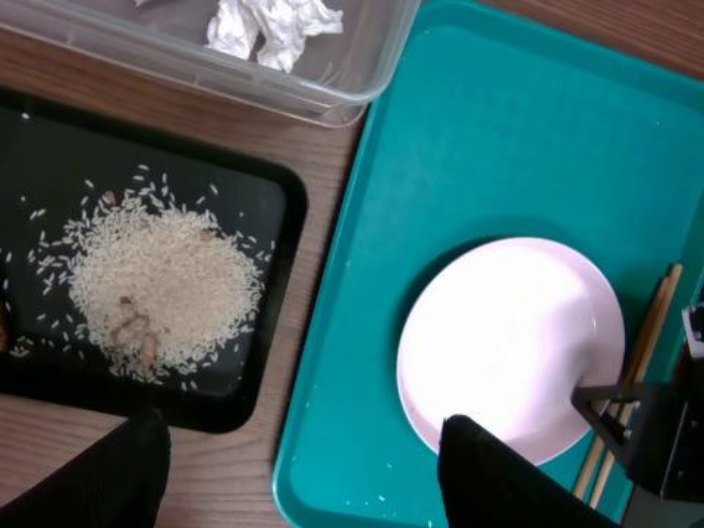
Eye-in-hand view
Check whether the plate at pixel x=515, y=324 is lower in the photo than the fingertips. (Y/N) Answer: N
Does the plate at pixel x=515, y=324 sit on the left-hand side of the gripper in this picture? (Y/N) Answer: N
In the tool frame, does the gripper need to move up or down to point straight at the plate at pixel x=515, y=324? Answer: down
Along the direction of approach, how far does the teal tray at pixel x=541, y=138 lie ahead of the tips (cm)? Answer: 30.0 centimetres
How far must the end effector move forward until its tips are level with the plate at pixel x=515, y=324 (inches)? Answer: 9.9 inches
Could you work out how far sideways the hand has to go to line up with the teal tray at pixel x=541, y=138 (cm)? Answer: right: 18.1 centimetres
